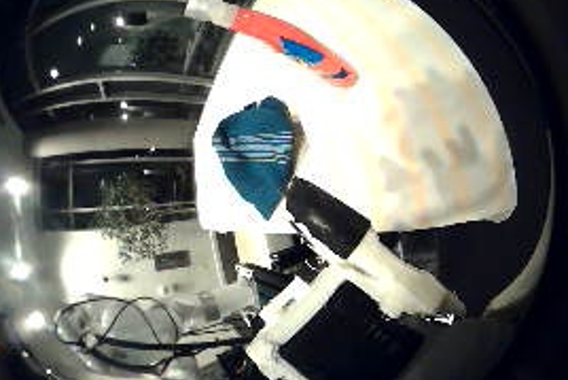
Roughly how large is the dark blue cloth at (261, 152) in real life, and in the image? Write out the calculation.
Real size ≈ 23.0 cm
Endpoints: (242, 111), (281, 196)
Size in the image = sqrt((281 - 242)^2 + (196 - 111)^2) = 94 px
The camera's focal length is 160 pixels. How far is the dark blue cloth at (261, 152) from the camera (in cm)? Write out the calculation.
Distance from the camera = focal length * real size / size in the image = 160 * 23.0 / 94 = 39.1 cm
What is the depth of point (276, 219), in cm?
43.3
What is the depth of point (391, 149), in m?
0.19
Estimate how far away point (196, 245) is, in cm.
286.5
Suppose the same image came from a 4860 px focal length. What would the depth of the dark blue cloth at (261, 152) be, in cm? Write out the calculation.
Distance from the camera = focal length * real size / size in the image = 4860 * 23.0 / 94 = 1189.1 cm
